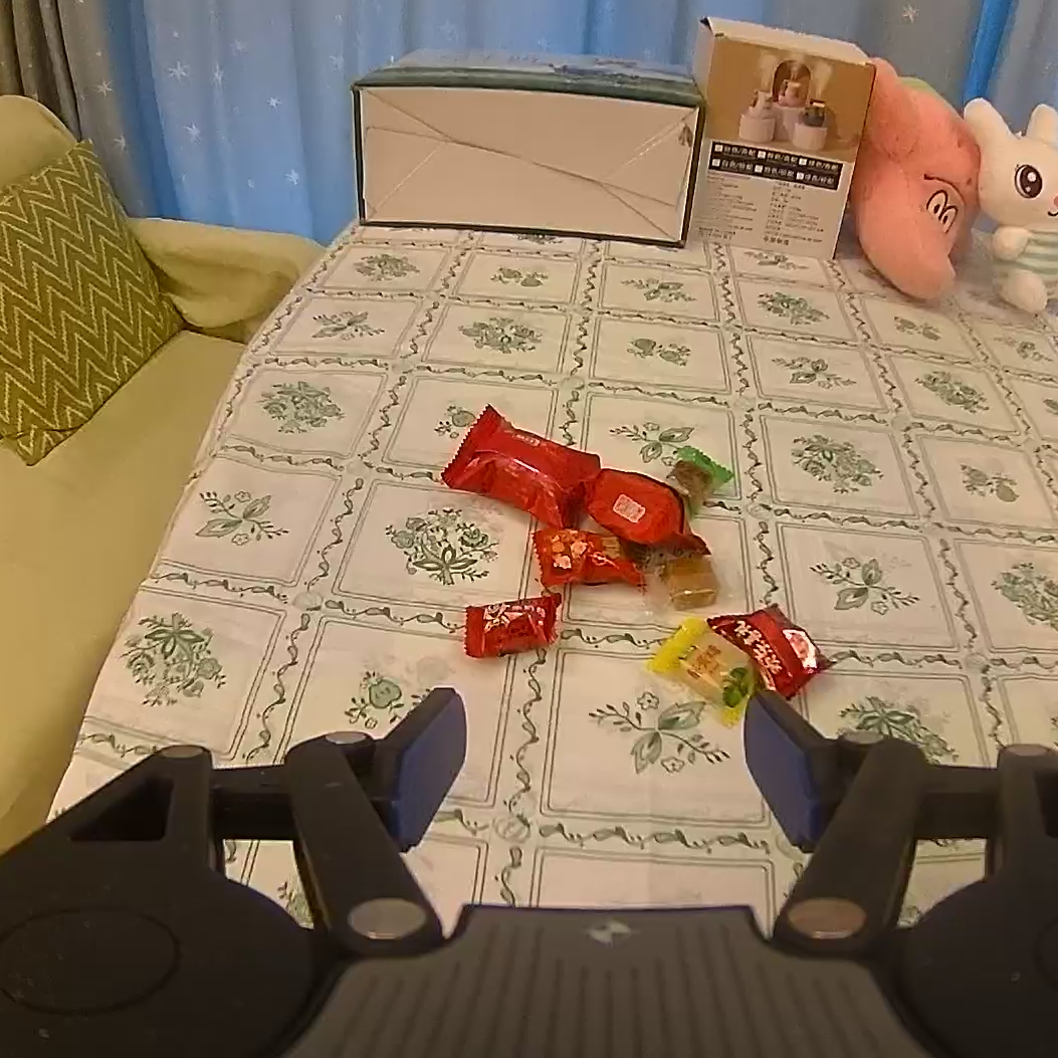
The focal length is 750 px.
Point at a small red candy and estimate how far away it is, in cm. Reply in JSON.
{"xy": [501, 628], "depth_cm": 29.4}
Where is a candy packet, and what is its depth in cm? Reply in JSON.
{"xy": [696, 655], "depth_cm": 29.9}
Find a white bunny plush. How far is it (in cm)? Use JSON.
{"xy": [1026, 174], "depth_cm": 52.1}
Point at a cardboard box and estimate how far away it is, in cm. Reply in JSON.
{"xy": [786, 96], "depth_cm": 51.7}
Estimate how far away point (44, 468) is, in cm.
81.1
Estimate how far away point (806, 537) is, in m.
0.37
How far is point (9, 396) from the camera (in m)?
0.79
